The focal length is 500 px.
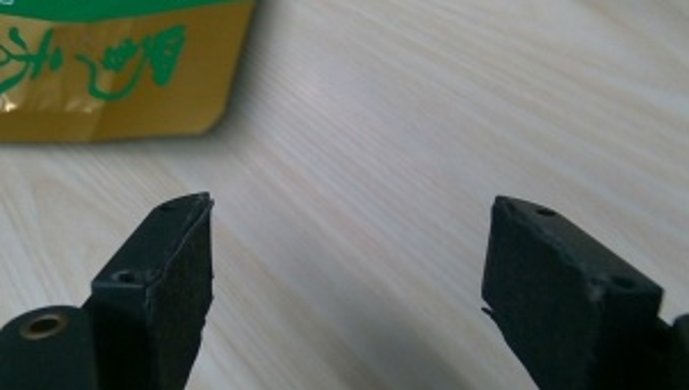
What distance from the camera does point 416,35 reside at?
0.601 ft

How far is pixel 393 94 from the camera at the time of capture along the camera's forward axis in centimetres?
17.3

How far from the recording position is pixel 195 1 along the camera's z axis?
18.4cm

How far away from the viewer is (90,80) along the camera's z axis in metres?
0.178

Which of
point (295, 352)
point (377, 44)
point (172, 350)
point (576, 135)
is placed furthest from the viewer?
point (377, 44)

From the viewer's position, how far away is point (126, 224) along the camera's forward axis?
0.160 meters

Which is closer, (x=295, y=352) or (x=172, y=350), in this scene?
(x=172, y=350)

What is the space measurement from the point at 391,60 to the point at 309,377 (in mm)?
110

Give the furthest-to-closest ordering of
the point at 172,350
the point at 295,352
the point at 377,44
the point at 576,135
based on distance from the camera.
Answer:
1. the point at 377,44
2. the point at 576,135
3. the point at 295,352
4. the point at 172,350

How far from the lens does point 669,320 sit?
0.134 metres

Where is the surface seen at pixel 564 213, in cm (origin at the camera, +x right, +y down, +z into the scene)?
(6.4, 0.5, 15.0)

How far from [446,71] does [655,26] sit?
0.071m

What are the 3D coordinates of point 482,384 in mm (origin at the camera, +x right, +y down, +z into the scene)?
(36, 49, 133)

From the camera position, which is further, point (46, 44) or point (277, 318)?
point (46, 44)

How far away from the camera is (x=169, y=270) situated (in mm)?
71

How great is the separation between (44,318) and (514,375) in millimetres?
113

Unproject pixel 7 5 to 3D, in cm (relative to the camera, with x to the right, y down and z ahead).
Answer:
(-14.2, -8.0, 19.5)

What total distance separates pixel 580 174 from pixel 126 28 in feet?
0.559

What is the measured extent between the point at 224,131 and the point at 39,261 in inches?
2.99

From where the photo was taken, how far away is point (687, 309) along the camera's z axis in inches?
5.39

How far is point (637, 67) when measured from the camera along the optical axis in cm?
16.9

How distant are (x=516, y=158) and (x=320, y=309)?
0.250 ft
